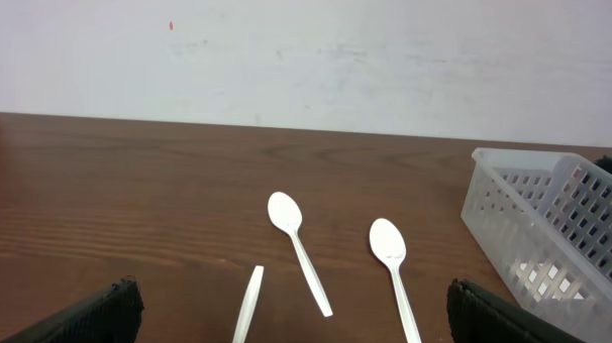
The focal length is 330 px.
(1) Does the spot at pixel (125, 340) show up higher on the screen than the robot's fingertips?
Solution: no
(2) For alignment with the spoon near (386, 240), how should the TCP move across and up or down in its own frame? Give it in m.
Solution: right 0.103 metres; down 0.141 metres
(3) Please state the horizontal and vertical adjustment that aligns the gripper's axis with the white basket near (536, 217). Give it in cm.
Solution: right 20.5 centimetres; down 7.3 centimetres
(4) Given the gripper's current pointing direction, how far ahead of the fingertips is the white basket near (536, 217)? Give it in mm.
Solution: 160 millimetres
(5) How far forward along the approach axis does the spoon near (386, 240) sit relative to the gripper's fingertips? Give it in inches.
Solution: 8.7 inches
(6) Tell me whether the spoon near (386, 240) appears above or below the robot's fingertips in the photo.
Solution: above
